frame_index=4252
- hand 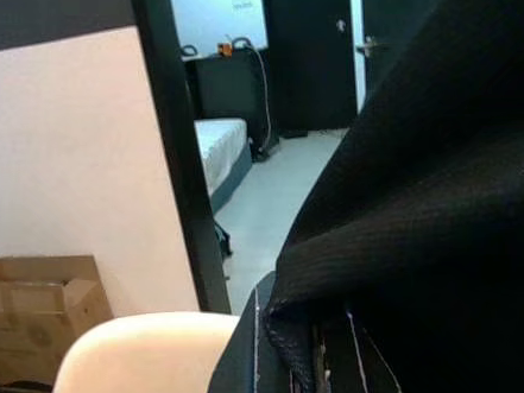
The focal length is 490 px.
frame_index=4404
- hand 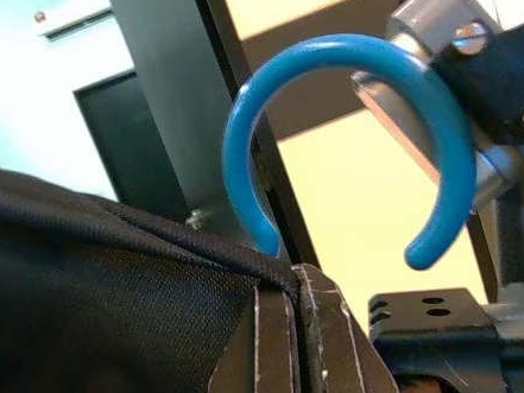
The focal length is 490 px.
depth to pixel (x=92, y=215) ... 11 cm.
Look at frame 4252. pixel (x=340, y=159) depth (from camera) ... 8 cm.
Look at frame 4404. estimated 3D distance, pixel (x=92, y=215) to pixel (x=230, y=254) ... 3 cm.
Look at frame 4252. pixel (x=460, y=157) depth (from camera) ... 7 cm.
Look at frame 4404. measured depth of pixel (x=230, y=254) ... 10 cm.
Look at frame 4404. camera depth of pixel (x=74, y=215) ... 11 cm.
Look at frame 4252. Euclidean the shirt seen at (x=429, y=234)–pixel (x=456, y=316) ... 3 cm.
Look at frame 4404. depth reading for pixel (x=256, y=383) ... 7 cm.
